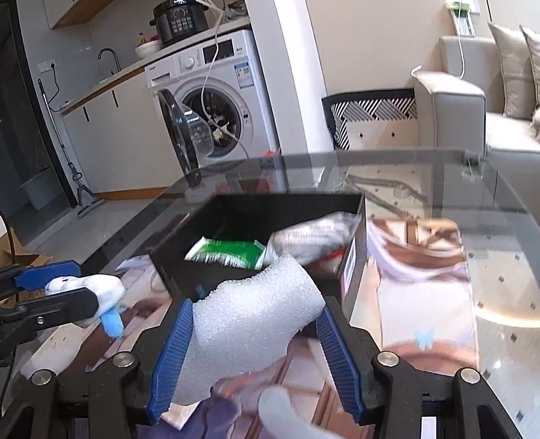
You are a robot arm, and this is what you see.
Prompt: Is the spot at pixel (282,213) nearer than 0.2 metres to the camera or not?
Response: No

Prompt: depth from camera for the spot at pixel (445,35)
Roughly is fine. Answer in a sentence.
Response: Measured from the camera, the spot at pixel (445,35) is 1.11 metres away.

Prompt: whats closer to the camera the spot at pixel (325,10) or the spot at pixel (445,54)
Answer in a sentence.
Response: Of the spot at pixel (325,10) and the spot at pixel (445,54), the one in front from the camera's view is the spot at pixel (445,54).

Prompt: Work out whether the spot at pixel (313,118) or the spot at pixel (146,13) is the more distant one. Answer in a sentence.
Response: Of the spot at pixel (313,118) and the spot at pixel (146,13), the one sitting further away is the spot at pixel (146,13).

Prompt: Tell me the distance between the camera and the spot at pixel (270,75). Roughly is fine. Answer in a sentence.
Response: The spot at pixel (270,75) sits 1.13 metres from the camera.

